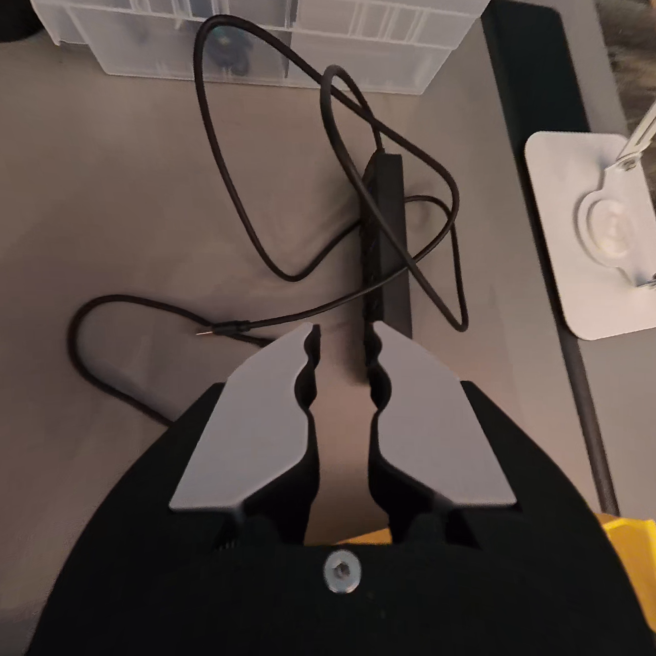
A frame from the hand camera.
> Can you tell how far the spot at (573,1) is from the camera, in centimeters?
40 centimeters
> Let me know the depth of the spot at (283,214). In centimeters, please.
27 centimeters
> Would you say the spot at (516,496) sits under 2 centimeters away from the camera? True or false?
false
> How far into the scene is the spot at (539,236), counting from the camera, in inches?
13 inches
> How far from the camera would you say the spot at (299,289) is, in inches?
10 inches
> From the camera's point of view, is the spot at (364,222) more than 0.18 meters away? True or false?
true
